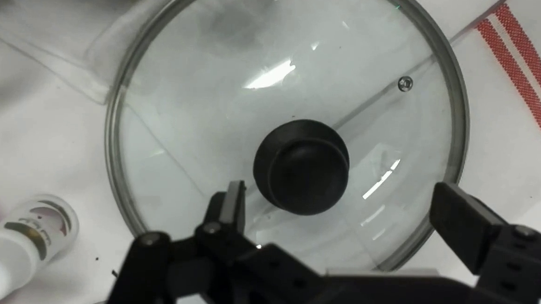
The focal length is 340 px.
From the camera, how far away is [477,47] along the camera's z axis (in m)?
0.237

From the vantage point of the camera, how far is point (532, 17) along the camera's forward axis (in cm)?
23.4

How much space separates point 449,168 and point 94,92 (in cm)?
25.6

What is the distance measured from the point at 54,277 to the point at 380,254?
254mm

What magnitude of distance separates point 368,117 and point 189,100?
0.413ft

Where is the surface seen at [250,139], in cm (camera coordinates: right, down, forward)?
(-1.4, -0.9, 24.2)

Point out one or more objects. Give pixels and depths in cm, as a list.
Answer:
- knob (308, 176): 18.5 cm

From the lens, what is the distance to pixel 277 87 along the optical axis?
23.4 cm

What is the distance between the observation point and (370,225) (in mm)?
263

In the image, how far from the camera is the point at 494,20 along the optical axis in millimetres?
233

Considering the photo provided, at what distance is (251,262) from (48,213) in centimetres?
20.0

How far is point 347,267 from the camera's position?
270 mm

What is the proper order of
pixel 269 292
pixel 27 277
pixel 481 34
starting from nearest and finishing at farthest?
pixel 269 292
pixel 27 277
pixel 481 34

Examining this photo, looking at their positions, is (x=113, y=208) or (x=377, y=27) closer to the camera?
(x=377, y=27)

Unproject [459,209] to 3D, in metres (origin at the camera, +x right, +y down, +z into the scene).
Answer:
(0.076, 0.023, 0.138)

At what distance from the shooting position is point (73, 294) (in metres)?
0.268

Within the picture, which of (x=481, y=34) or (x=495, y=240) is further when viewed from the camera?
(x=481, y=34)

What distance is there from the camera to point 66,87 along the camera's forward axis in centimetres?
23.0
